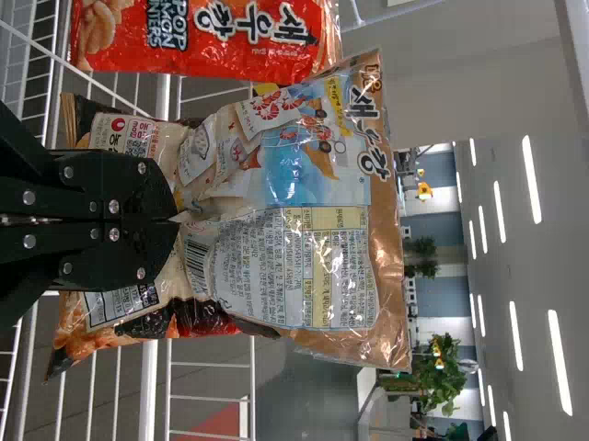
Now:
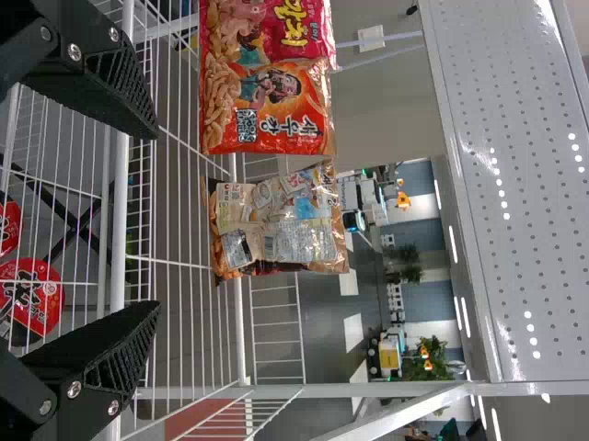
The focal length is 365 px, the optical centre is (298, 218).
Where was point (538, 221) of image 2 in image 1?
out of view
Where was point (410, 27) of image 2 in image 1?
out of view
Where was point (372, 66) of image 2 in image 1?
[400, 23]
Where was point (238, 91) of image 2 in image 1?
out of view
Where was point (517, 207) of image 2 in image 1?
out of view
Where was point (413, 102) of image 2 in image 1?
[449, 67]
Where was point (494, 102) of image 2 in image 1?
out of view
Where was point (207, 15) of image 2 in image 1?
out of view
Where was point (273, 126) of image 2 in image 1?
[223, 22]
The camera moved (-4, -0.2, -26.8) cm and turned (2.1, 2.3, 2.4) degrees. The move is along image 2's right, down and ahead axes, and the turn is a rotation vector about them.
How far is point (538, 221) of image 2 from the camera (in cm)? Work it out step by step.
Match in image 1: out of view, so can't triangulate
Estimated depth ≈ 47.2 cm
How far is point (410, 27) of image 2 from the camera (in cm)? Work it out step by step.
Match in image 1: out of view, so can't triangulate
Estimated depth ≈ 166.5 cm
